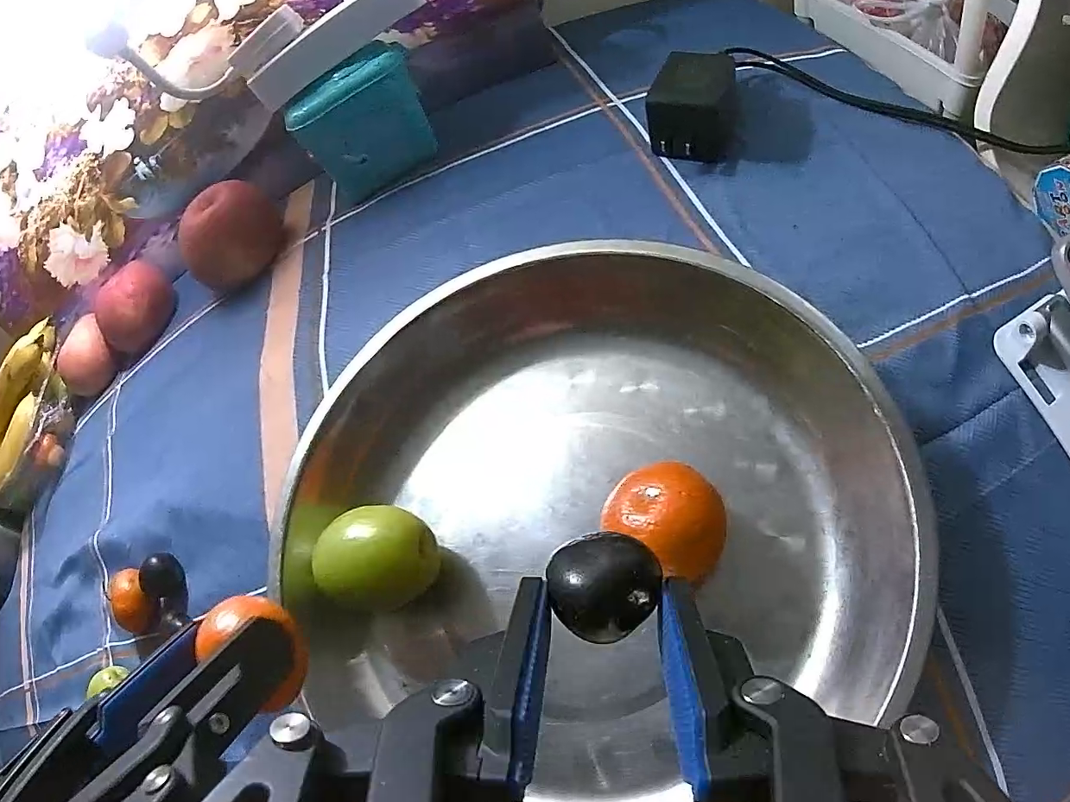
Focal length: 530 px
Query: After swapping the green fruit @ (376, 558) with the black adapter, is the black adapter on the left or right side of the green fruit @ (376, 558), as seen by the camera?
A. left B. right
Result: A
Query: Suppose a depth sensor read the black adapter as exactly as far away as the dark round fruit @ (602, 578), and the reading for the dark round fruit @ (602, 578) was accurate. Was the reading for the black adapter too high or too low?
A. too low B. too high
Result: A
Query: If this photo were rotated 90 degrees clockwise, would the small orange @ (665, 504) be below or above the green fruit @ (376, 558)?
A. above B. below
Result: B
Query: Looking at this photo directly, which side of the picture is the teal box @ (363, 123) on, left or right?
A. left B. right
Result: A
